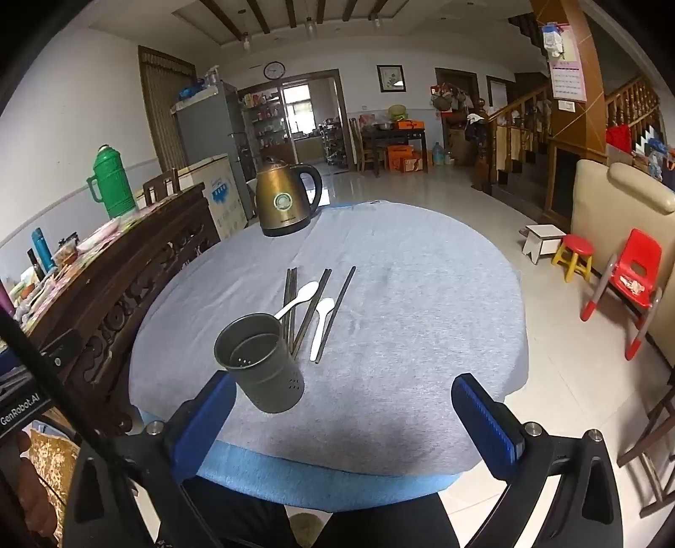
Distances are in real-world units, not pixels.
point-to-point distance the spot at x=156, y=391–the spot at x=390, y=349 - 1.2 ft.
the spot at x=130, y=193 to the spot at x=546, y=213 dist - 9.1 ft.
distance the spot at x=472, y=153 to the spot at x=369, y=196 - 8.3 ft.
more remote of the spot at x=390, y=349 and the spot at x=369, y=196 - The spot at x=369, y=196.
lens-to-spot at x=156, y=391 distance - 1.1 ft.
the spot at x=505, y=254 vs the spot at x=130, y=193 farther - The spot at x=505, y=254.
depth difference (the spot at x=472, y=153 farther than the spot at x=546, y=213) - 6.6 ft.
